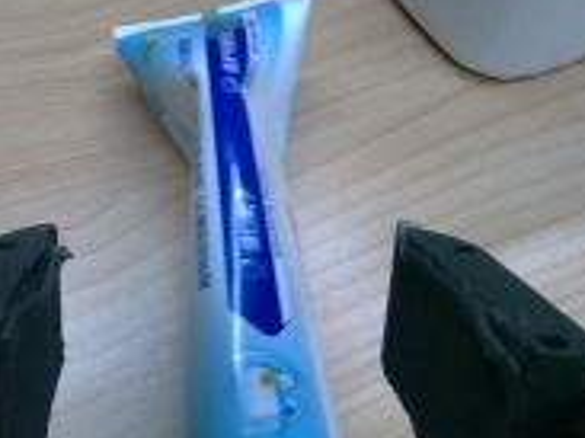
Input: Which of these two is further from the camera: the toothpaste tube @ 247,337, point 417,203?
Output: point 417,203
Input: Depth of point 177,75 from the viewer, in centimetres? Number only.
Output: 17.8
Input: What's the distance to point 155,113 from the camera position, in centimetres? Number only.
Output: 21.3
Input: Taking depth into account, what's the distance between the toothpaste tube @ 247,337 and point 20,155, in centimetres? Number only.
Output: 10.5
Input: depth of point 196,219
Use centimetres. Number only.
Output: 15.0
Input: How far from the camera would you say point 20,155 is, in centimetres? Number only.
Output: 19.6
